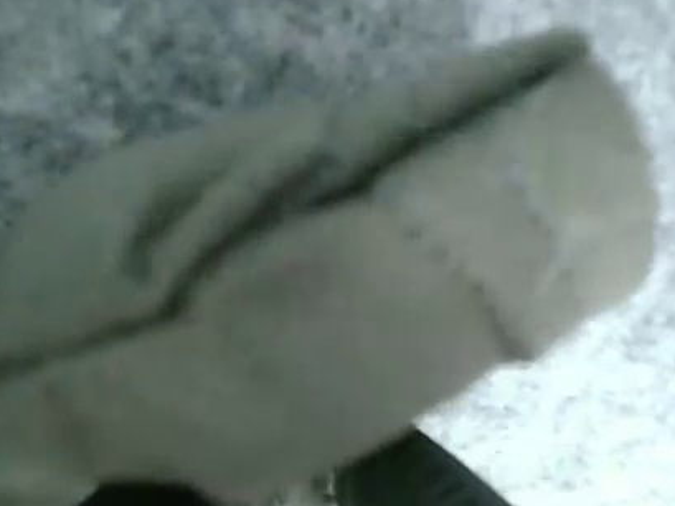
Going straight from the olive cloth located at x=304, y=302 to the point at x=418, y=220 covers 1.8 centimeters.
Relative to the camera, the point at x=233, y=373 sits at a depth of 9.6 centimeters.
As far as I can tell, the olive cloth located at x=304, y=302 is 9.4 centimeters from the camera.
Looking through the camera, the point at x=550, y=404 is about 12.8 centimeters away.
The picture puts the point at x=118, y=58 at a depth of 8.8 centimeters.
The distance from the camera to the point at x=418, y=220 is 9.1 centimeters.
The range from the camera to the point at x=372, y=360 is 9.9 centimeters.
